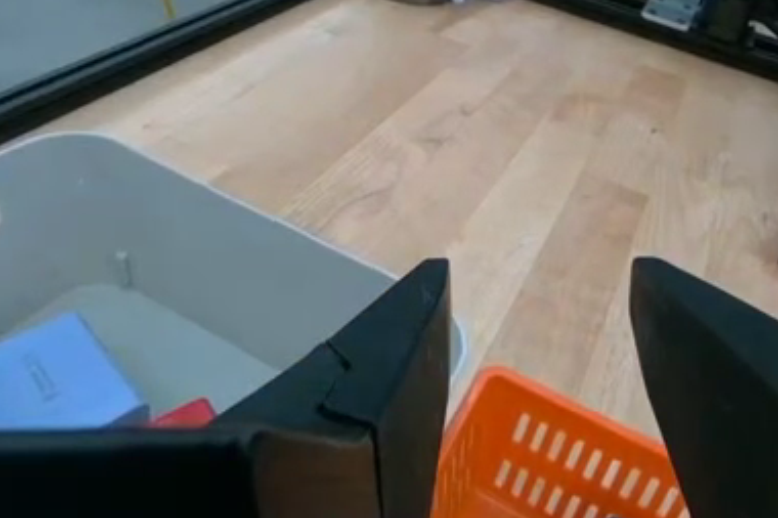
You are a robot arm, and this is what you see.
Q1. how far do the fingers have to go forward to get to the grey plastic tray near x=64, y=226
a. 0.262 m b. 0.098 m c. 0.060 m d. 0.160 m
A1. d. 0.160 m

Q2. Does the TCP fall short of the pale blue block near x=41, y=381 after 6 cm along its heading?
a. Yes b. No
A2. a. Yes

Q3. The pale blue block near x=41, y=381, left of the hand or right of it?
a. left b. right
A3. a. left

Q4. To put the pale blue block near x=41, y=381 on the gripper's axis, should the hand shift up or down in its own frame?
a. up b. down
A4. b. down

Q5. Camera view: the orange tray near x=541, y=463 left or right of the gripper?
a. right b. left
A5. a. right

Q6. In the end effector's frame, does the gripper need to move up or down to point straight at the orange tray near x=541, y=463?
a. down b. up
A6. a. down

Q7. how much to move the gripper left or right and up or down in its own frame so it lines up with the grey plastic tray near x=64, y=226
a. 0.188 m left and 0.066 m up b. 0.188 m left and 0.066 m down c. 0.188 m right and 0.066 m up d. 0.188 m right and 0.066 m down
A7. b. 0.188 m left and 0.066 m down

